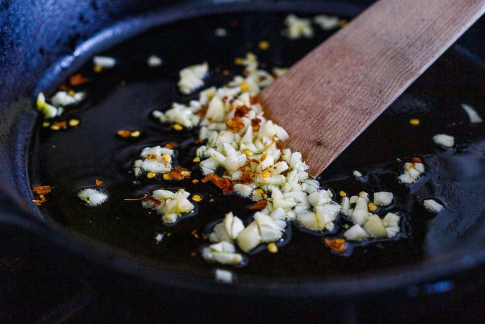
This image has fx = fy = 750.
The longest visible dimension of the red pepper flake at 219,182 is 1.2 cm.
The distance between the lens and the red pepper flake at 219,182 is 30.7 cm.
